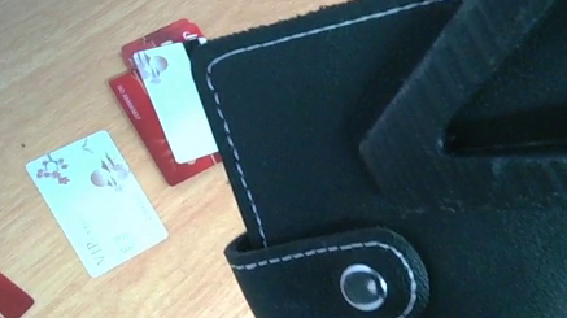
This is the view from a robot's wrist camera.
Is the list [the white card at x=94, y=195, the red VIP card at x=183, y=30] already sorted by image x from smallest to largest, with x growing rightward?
Yes.
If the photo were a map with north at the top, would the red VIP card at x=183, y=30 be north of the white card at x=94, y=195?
Yes.
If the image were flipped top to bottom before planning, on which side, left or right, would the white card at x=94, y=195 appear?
Left.
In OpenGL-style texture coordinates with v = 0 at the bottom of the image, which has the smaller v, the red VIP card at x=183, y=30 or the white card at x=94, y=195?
The white card.
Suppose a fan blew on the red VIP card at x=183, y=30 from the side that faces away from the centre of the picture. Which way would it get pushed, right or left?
Right.
